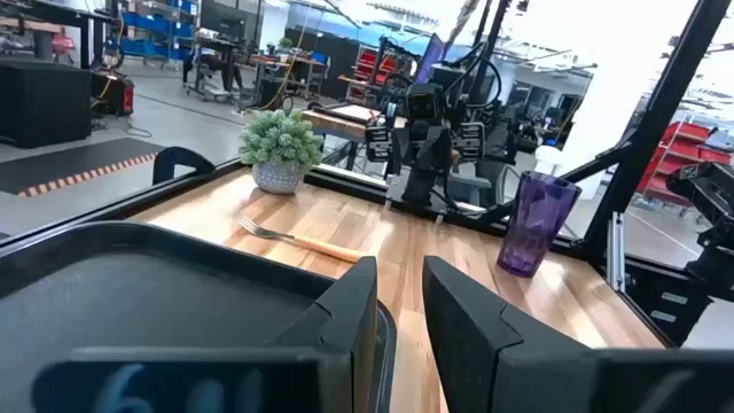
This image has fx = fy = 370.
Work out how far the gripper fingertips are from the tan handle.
0.40 meters
